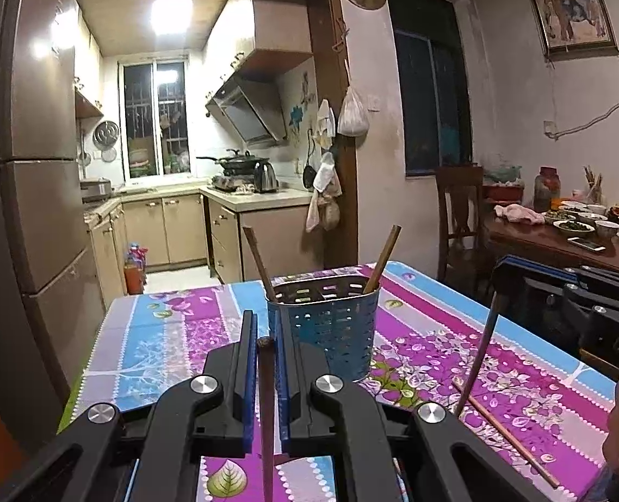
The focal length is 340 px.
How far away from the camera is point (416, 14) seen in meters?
1.807

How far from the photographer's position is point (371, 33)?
1.580 meters

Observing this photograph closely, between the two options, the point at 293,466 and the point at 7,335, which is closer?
the point at 293,466

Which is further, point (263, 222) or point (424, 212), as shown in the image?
point (424, 212)

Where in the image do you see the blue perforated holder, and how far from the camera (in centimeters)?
(328, 323), 41.5 centimeters

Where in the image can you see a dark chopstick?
(266,426)

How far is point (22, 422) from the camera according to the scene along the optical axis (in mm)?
658

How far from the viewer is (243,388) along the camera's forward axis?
0.268ft

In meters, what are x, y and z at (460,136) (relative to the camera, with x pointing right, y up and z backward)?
(1.150, 0.826, -2.216)

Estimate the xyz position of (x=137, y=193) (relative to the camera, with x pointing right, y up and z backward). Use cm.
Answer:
(-165.0, 55.3, -290.1)

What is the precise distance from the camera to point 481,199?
6.806 ft

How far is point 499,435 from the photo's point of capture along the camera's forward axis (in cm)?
32.1

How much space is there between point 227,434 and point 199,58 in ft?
12.886

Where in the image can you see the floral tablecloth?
[167, 339]

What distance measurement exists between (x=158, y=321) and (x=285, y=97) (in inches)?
83.38

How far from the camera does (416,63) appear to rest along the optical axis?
1864mm

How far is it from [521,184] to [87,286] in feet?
8.387

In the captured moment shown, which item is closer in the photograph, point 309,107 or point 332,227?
point 332,227

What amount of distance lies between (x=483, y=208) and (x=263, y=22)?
1.838 meters

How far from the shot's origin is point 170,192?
9.576 feet
